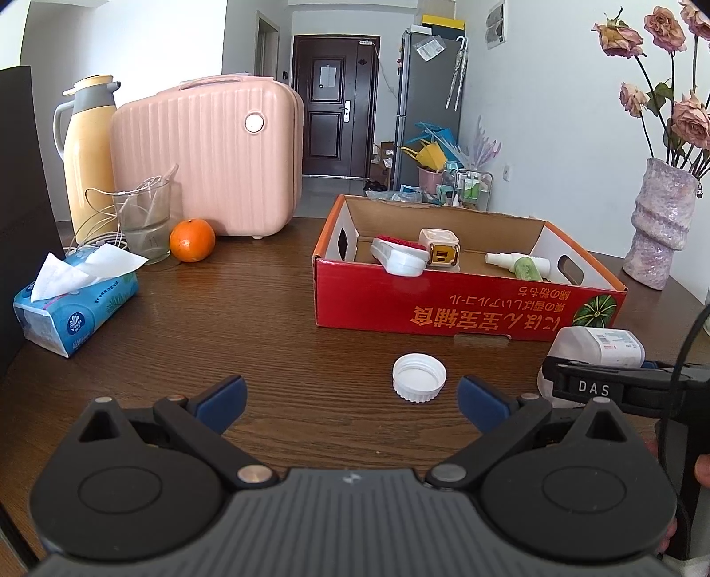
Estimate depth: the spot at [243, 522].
0.04 m
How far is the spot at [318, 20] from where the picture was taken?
3.28 m
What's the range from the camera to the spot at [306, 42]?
3.49 m
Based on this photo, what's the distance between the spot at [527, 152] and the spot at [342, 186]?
2.96 m
